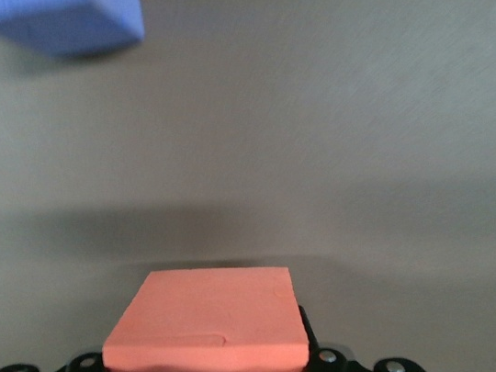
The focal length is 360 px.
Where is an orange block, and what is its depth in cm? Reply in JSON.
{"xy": [206, 338], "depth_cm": 10.6}
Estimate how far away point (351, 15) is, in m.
0.185
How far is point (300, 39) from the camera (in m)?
0.189
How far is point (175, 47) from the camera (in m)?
0.193
